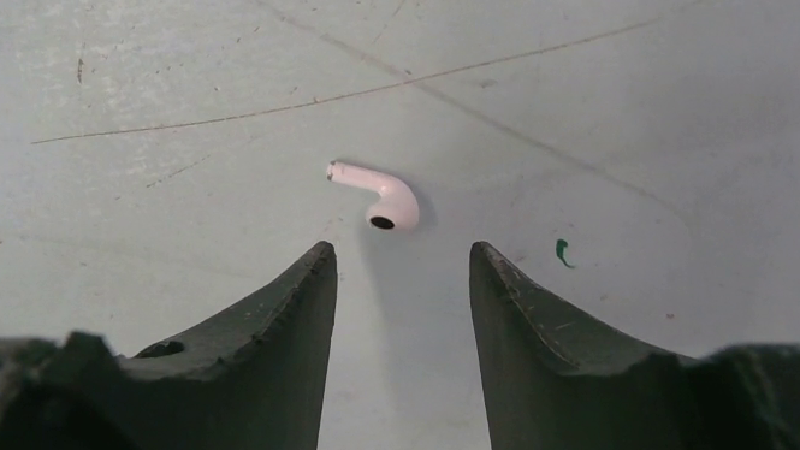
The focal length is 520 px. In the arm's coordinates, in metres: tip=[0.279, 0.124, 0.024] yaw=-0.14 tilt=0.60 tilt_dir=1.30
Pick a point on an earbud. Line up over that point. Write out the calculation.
Earbud: at (392, 213)
Where the gripper would land: (395, 228)
Error right in the picture ≈ -0.001 m
Error up in the picture ≈ 0.006 m
Picture right, in the arm's axes = (cos(yaw), sin(yaw)) = (cos(-0.14), sin(-0.14)) = (0.990, -0.140)
Picture up, in the arm's axes = (-sin(yaw), cos(yaw)) = (0.140, 0.990)
Move = error right × picture right + error up × picture up = -0.001 × (0.990, -0.140) + 0.006 × (0.140, 0.990) = (0.000, 0.006) m
New position = tip + move = (0.279, 0.124) + (0.000, 0.006) = (0.279, 0.130) m
Length of the move = √(0.000² + 0.006²) = 0.006 m
Already lined up (within 0.02 m)? 0.006 < 0.02, so yes
